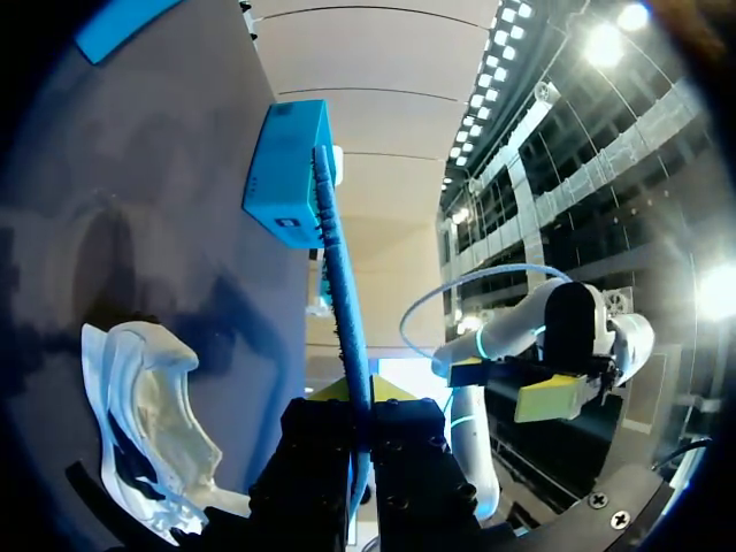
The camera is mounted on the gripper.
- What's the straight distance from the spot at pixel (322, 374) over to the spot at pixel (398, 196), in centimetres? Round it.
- 210 centimetres
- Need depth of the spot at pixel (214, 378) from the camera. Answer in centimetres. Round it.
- 33 centimetres
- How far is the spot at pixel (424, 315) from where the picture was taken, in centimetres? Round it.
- 248 centimetres
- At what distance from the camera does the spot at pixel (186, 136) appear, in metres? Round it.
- 0.22 metres
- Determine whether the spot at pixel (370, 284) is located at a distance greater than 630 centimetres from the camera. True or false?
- false
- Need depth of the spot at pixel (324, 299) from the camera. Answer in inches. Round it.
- 71 inches
